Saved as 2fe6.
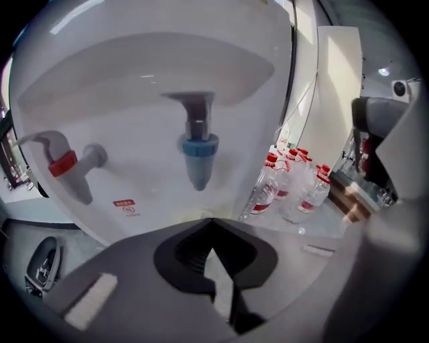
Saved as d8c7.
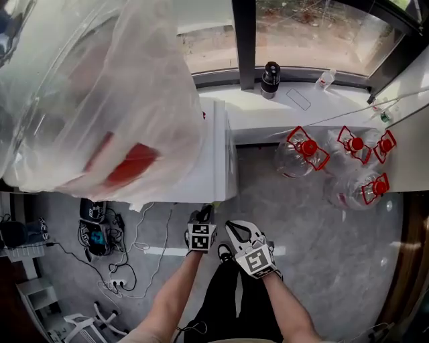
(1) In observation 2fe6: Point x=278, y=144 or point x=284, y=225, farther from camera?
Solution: Point x=278, y=144.
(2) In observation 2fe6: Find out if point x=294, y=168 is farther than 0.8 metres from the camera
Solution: No.
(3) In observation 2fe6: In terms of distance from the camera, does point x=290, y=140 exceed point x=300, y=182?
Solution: Yes.
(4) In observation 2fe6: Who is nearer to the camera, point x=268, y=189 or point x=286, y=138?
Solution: Point x=268, y=189.
